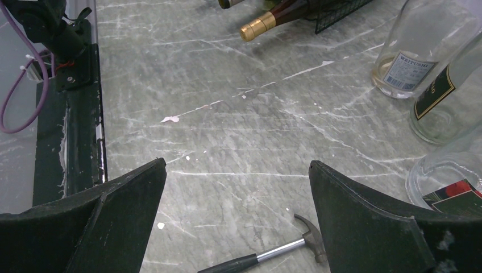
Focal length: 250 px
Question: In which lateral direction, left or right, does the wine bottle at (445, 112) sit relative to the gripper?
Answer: Hmm, right.

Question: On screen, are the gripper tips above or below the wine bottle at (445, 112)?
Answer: In the photo, the gripper tips are below the wine bottle at (445, 112).

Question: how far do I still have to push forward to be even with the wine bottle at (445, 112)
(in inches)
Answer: 5.4 inches.

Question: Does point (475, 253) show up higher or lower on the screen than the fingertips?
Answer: In the photo, point (475, 253) appears lower than the fingertips.

